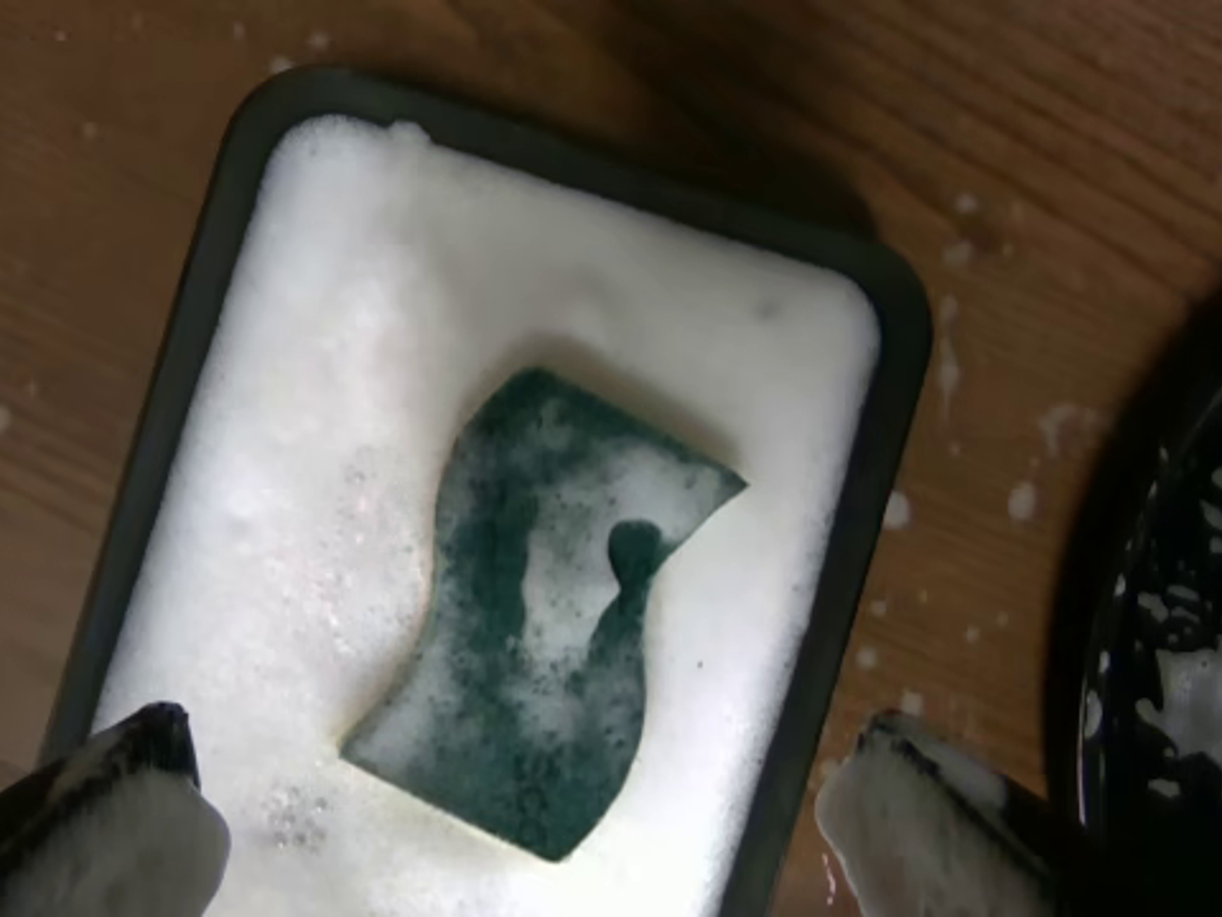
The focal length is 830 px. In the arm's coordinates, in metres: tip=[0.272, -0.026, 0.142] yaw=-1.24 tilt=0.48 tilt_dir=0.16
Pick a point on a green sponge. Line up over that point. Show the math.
Green sponge: pixel (533, 612)
Going straight down, the gripper lands at: (485, 600)
Gap right in the picture ≈ 0.013 m
Gap up in the picture ≈ -0.003 m
Picture right, in the arm's axes = (cos(yaw), sin(yaw)) = (cos(-1.24), sin(-1.24)) = (0.325, -0.946)
Picture up, in the arm's axes = (-sin(yaw), cos(yaw)) = (0.946, 0.325)
Move = gap right × picture right + gap up × picture up = 0.013 × (0.325, -0.946) + (-0.003) × (0.946, 0.325) = (0.001, -0.013) m
New position = tip + move = (0.272, -0.026) + (0.001, -0.013) = (0.273, -0.039) m
Length of the move = √(0.001² + (-0.013)²) = 0.013 m
Lined up already (within 0.02 m)? 0.013 < 0.02, so yes
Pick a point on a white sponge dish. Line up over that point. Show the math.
White sponge dish: pixel (176, 419)
Going straight down, the gripper lands at: (485, 600)
Gap right in the picture ≈ -0.081 m
Gap up in the picture ≈ 0.046 m
Picture right, in the arm's axes = (cos(yaw), sin(yaw)) = (cos(-1.24), sin(-1.24)) = (0.325, -0.946)
Picture up, in the arm's axes = (-sin(yaw), cos(yaw)) = (0.946, 0.325)
Move = gap right × picture right + gap up × picture up = -0.081 × (0.325, -0.946) + 0.046 × (0.946, 0.325) = (0.017, 0.092) m
New position = tip + move = (0.272, -0.026) + (0.017, 0.092) = (0.289, 0.066) m
Length of the move = √(0.017² + 0.092²) = 0.094 m
Lined up already (within 0.02 m)? 0.094 ≥ 0.02, so no
